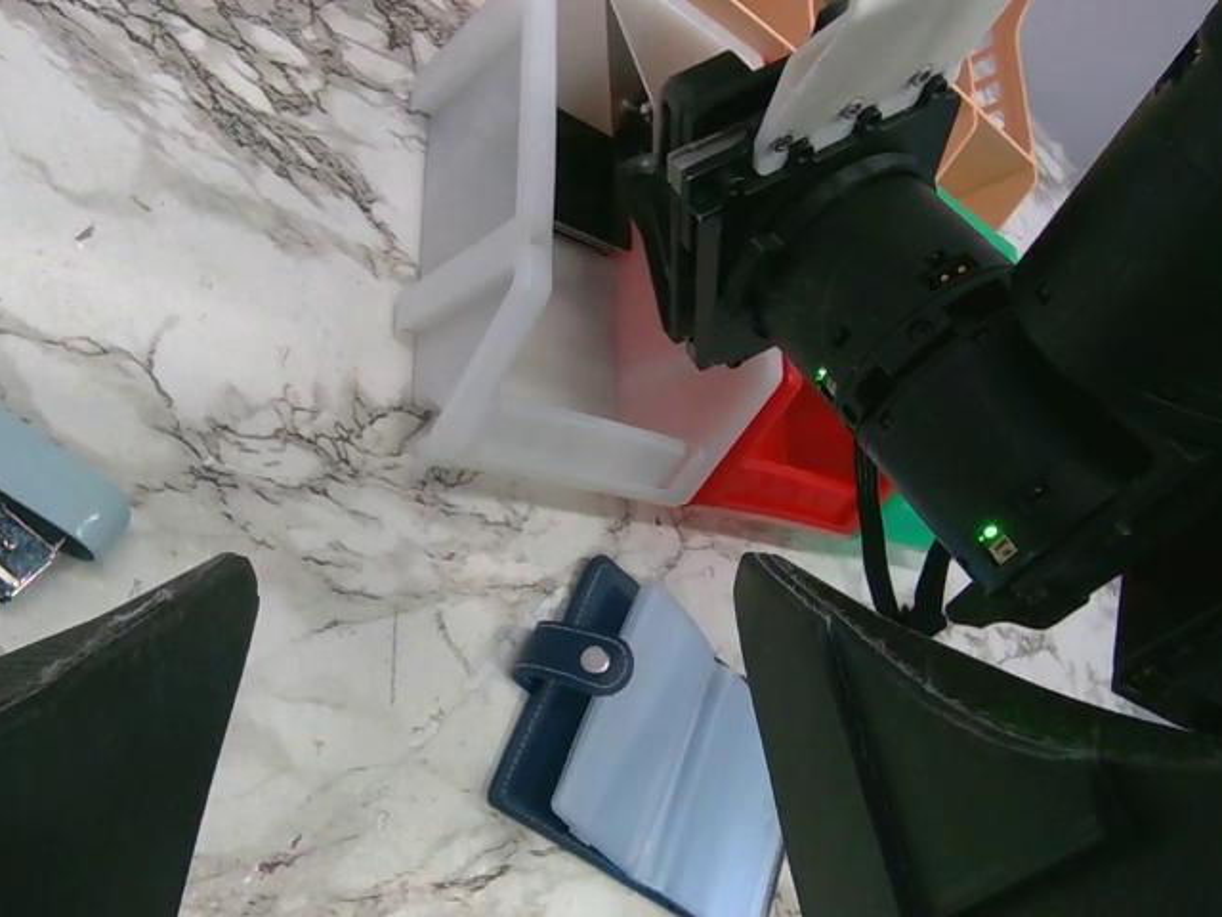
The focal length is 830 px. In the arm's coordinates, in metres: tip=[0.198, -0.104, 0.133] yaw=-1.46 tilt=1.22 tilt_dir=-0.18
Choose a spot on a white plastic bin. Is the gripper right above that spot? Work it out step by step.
White plastic bin: pixel (539, 362)
Going straight down, the gripper lands at: (247, 616)
Gap right in the image ≈ 0.108 m
Gap up in the image ≈ 0.105 m
Image right, in the arm's axes = (cos(yaw), sin(yaw)) = (cos(-1.46), sin(-1.46)) = (0.111, -0.994)
Image up, in the arm's axes = (-sin(yaw), cos(yaw)) = (0.994, 0.111)
Move = gap right × image right + gap up × image up = 0.108 × (0.111, -0.994) + 0.105 × (0.994, 0.111) = (0.116, -0.096) m
Goal = tip + move = (0.198, -0.104) + (0.116, -0.096) = (0.314, -0.200) m
Distance to move = √(0.116² + (-0.096)²) = 0.151 m
Lined up (within 0.02 m)? 0.151 ≥ 0.02, so no
